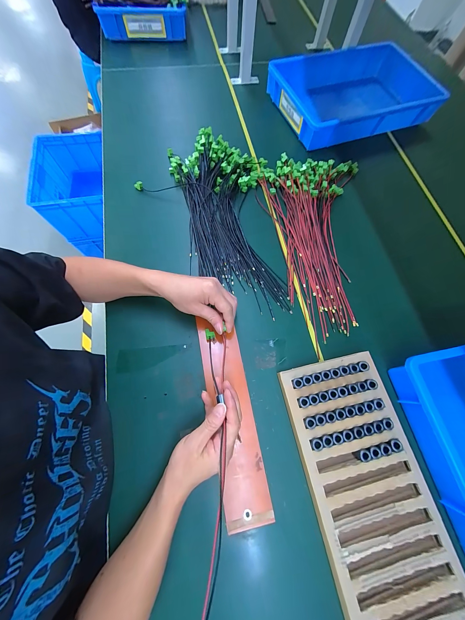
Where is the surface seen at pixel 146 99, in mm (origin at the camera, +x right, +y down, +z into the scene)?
(-309, -754, 786)

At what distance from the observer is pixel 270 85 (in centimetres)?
68.5

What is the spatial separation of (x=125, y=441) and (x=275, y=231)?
1.695 ft

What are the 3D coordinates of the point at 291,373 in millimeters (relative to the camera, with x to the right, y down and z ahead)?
(105, 113, 391)

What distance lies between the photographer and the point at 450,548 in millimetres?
309

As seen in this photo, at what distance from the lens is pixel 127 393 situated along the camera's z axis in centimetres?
39.0

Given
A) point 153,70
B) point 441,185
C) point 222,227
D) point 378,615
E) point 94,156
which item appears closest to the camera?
point 378,615

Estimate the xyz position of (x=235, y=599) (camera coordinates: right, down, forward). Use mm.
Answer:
(5, 411, 311)

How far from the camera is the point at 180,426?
0.380 meters

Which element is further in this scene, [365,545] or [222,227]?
[222,227]

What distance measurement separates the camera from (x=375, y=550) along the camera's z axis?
1.025ft

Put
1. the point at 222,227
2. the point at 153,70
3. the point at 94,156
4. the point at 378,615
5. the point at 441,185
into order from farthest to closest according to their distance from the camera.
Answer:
the point at 94,156 > the point at 153,70 > the point at 441,185 > the point at 222,227 > the point at 378,615

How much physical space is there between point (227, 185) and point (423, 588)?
781mm

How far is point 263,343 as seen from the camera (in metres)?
0.431

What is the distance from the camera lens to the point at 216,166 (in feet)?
1.817

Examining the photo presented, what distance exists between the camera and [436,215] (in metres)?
0.585

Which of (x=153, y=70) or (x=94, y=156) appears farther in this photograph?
(x=94, y=156)

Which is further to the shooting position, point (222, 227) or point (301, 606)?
point (222, 227)

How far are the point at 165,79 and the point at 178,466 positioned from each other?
1088mm

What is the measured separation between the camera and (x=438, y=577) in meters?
0.302

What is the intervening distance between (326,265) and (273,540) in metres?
0.495

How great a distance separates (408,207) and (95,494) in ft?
2.912

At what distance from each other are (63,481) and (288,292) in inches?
17.48
